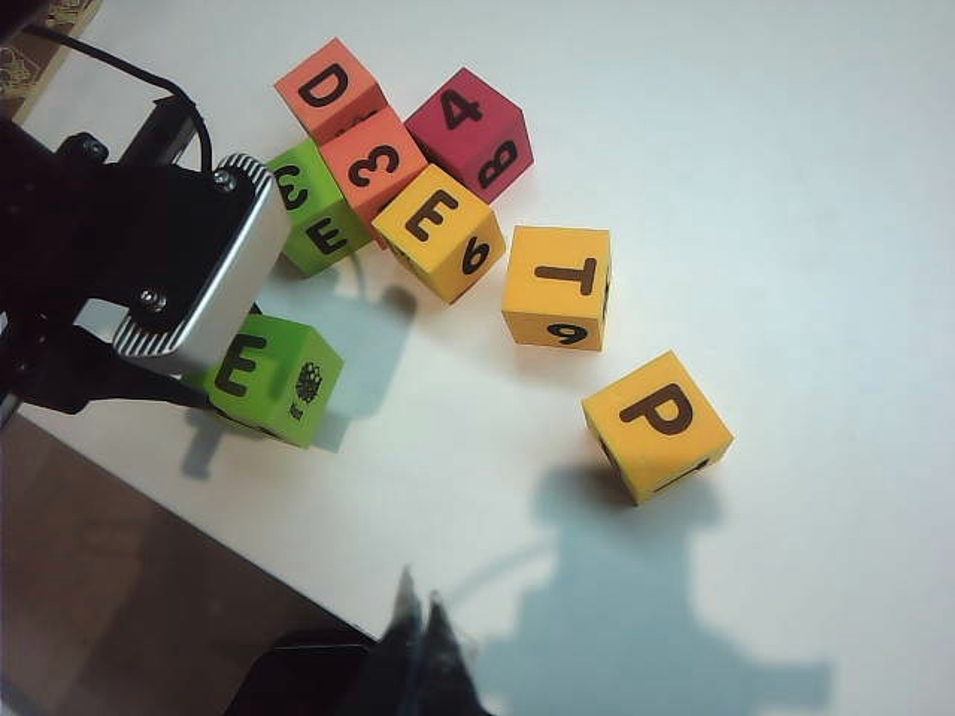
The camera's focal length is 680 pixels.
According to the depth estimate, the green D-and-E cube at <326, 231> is 41 cm from the camera.
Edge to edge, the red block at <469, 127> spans 7 cm.
